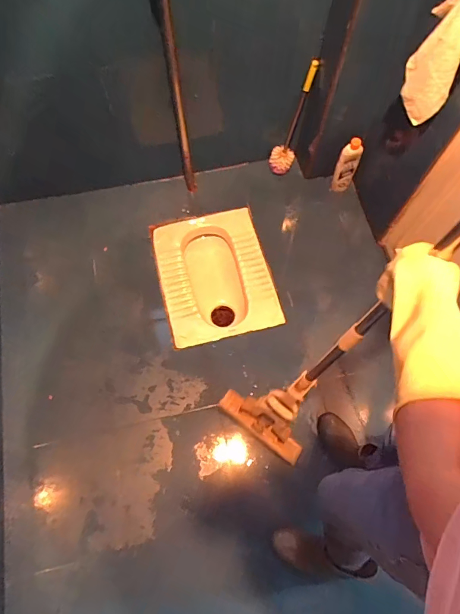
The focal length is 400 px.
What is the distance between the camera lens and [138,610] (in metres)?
1.069

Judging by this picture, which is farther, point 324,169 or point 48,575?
point 324,169

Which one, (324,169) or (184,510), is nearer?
(184,510)

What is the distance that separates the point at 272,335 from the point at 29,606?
100.0cm

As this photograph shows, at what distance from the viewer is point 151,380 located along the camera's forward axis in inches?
50.93

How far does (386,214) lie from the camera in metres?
1.572

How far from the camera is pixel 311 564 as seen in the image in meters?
1.020

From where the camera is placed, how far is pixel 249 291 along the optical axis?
4.686 feet

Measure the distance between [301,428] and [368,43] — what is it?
1146 mm

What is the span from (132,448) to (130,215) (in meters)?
0.911

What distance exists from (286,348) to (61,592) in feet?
3.065

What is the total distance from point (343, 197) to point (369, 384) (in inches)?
29.38

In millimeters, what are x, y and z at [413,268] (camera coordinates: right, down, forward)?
(214, -45, 461)

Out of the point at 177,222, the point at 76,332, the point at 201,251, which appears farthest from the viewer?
the point at 201,251

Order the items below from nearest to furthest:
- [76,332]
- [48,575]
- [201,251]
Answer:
[48,575] < [76,332] < [201,251]

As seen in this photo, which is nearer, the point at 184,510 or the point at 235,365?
the point at 184,510

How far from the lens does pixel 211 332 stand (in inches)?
53.56

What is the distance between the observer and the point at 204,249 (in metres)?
1.681

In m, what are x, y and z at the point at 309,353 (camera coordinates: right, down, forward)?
(0.270, 0.156, 1.337)

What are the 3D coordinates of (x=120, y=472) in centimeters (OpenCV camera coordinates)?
(-33.0, 49.6, 119.0)

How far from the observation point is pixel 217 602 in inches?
43.18

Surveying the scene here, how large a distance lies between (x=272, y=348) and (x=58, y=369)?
711 mm

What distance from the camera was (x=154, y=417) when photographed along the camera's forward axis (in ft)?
4.067
